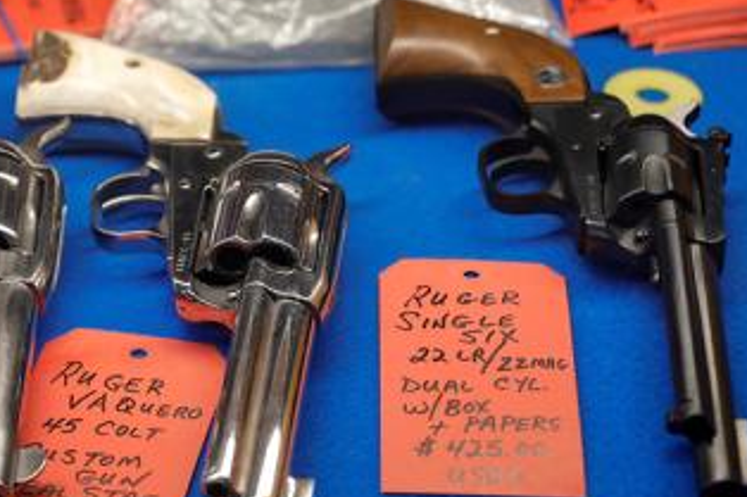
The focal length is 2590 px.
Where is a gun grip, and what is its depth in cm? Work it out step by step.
Pixel: (467, 65)
Edges: (377, 51), (586, 86)
Apparent span = √((586 - 377)² + (86 - 51)²) = 212 px
Physical span ≈ 9.3 cm
Distance from the camera = focal length × physical span / apparent span = 2590 × 9.3 / 212 = 113.6 cm
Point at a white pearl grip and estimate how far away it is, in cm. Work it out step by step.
Pixel: (115, 89)
Edges: (24, 67), (217, 112)
Apparent span = √((217 - 24)² + (112 - 67)²) = 198 px
Physical span ≈ 8.6 cm
Distance from the camera = focal length × physical span / apparent span = 2590 × 8.6 / 198 = 112.5 cm
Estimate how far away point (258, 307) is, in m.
0.998
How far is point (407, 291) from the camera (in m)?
1.049
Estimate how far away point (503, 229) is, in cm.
108.8
